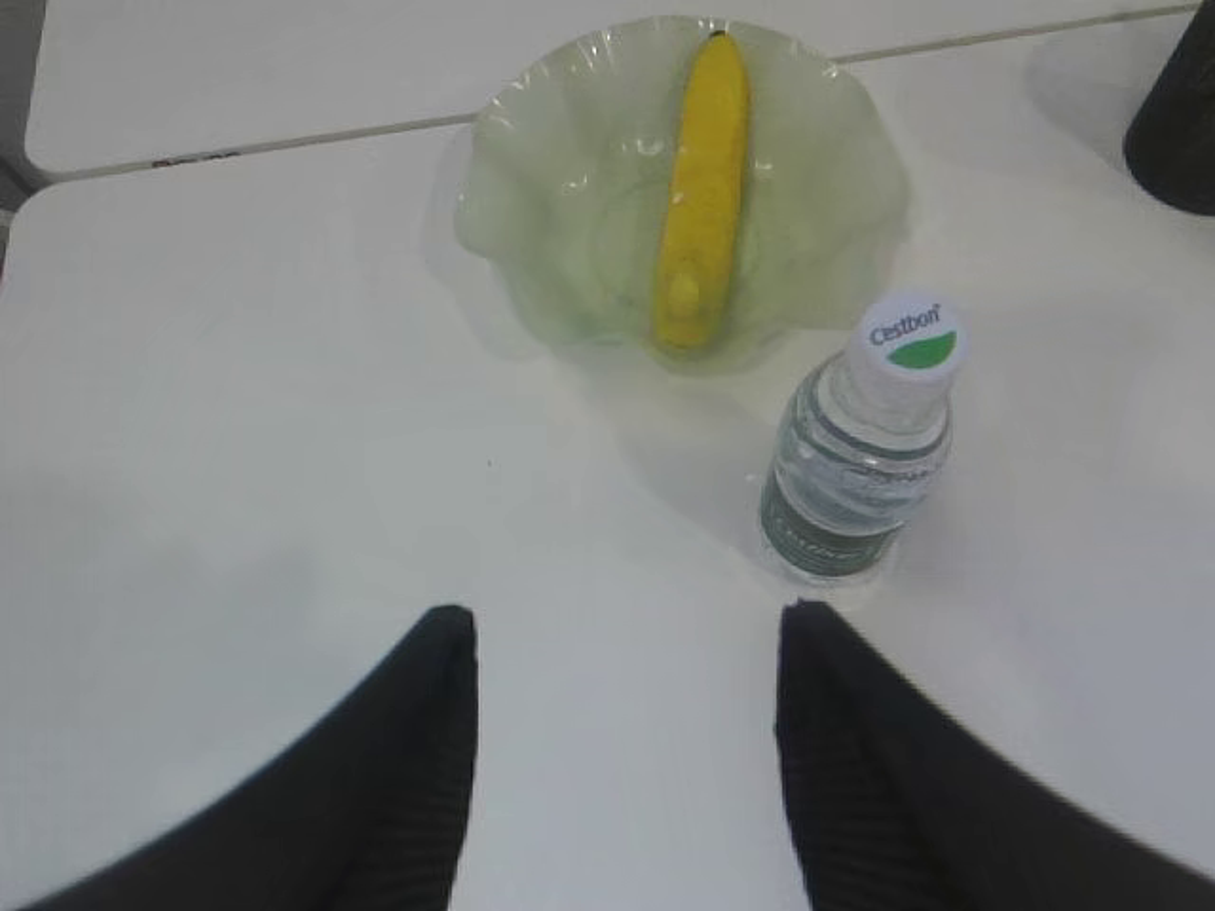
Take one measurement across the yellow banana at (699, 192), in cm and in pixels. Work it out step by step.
True size ~ 3.6 cm
Opposite edges: (670, 188), (742, 198)
Size in pixels = sqrt((742 - 670)**2 + (198 - 188)**2) = 73 px
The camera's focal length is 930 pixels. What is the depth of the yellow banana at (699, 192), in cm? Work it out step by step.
Depth = focal length * true size / size in pixels = 930 * 3.6 / 73 = 45.9 cm
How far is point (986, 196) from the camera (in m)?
0.51
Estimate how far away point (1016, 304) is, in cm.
47.5
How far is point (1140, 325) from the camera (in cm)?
46.6
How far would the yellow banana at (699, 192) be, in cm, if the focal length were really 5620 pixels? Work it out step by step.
Depth = focal length * true size / size in pixels = 5620 * 3.6 / 73 = 277.2 cm
